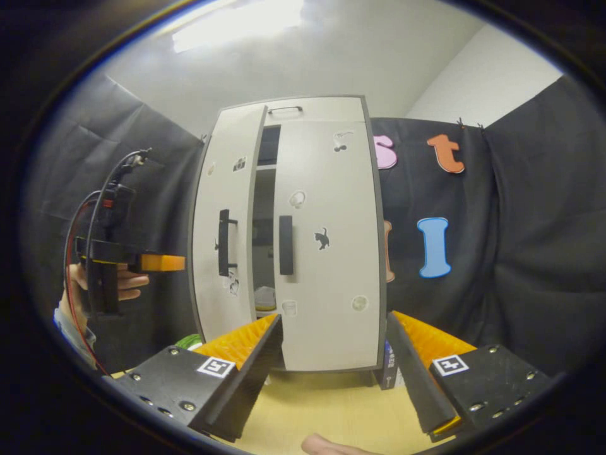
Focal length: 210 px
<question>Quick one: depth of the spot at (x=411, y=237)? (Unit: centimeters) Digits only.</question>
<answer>80.9</answer>
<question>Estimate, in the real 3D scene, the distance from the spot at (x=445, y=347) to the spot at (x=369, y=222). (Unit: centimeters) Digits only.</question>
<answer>39.9</answer>
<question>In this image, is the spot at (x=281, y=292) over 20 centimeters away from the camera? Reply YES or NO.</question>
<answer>YES</answer>
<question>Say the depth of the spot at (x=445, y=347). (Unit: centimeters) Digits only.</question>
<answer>6.9</answer>
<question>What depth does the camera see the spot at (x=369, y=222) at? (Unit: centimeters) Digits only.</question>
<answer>45.0</answer>
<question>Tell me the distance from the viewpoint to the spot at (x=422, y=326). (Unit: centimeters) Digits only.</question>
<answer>9.8</answer>
